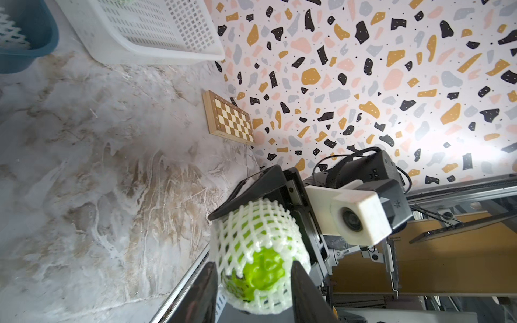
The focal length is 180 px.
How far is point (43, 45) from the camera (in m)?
0.21
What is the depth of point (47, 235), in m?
0.21
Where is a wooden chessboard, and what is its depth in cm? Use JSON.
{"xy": [229, 120], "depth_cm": 58.9}
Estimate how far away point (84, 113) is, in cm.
27.7
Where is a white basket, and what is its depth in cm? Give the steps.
Pixel: (148, 31)
Opposite edges: (76, 32), (216, 32)
Size in the image = 216 − 76 = 140 px
True size ≈ 31.6 cm
Distance from the camera = focal length × true size / size in the image = 180 × 31.6 / 140 = 40.6 cm
